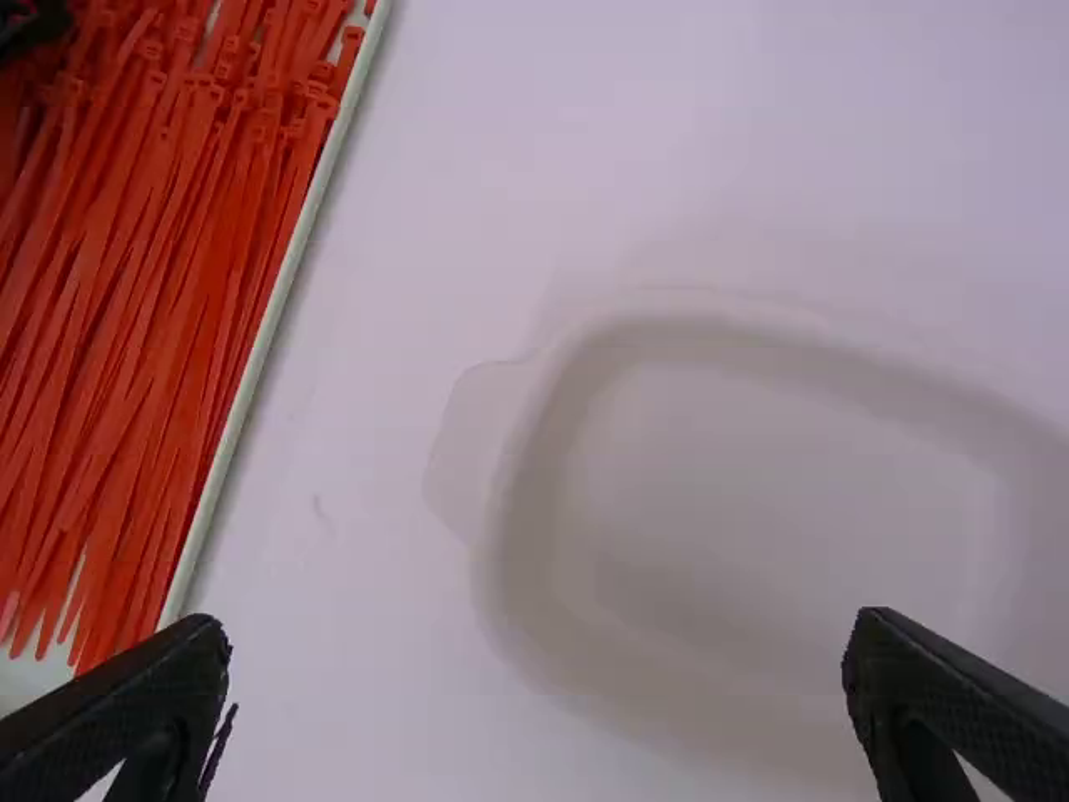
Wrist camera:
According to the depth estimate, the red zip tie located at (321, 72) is 29 centimeters from the camera.
